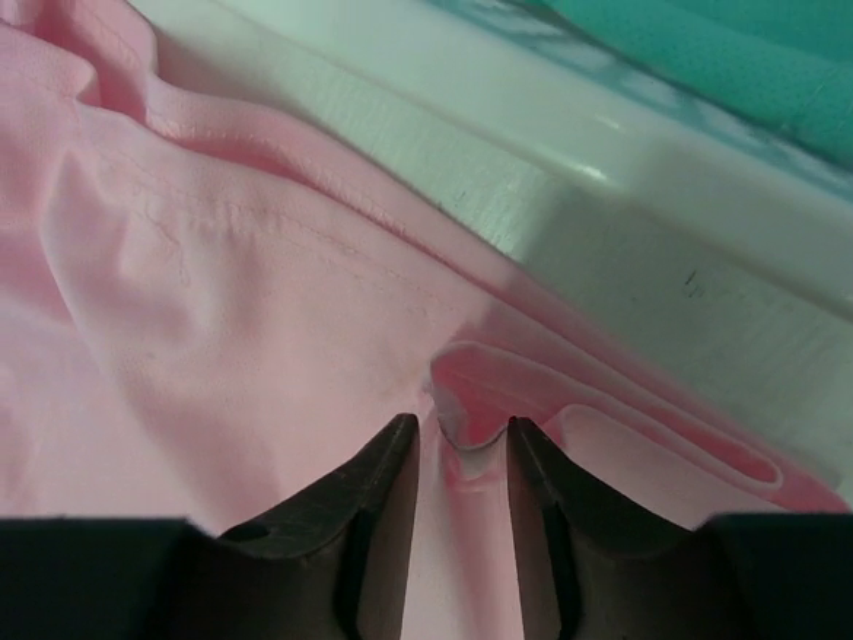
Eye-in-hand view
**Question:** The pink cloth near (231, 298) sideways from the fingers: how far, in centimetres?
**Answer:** 6.7 cm to the left

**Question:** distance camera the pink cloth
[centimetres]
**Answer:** 17.1 cm

